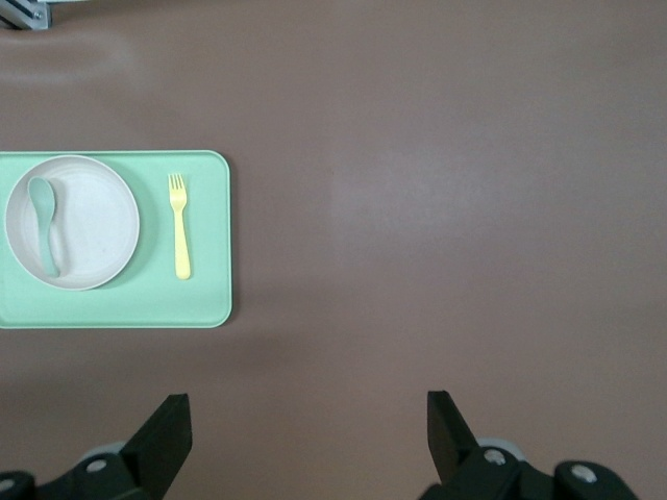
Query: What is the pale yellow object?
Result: A fork
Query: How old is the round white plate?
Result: I can't tell the plate's age from the photo.
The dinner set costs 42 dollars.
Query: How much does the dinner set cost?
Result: 42 dollars
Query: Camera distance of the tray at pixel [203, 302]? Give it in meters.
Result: approximately 0.608 m
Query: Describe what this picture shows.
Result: A mint-green tray with tableware on it sits on a brown surface, with black gripper parts at the bottom edge.
